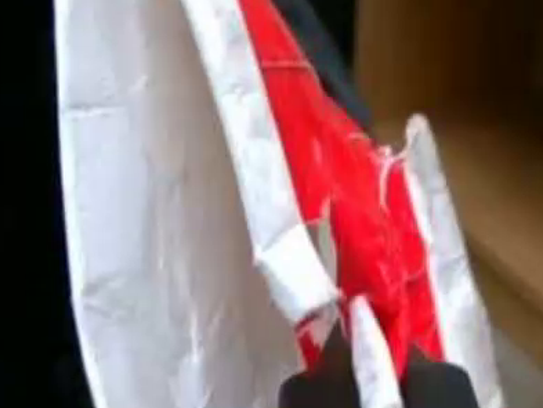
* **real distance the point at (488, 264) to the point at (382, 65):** 23 centimetres
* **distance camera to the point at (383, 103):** 82 centimetres
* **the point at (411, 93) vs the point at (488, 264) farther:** The point at (411, 93)
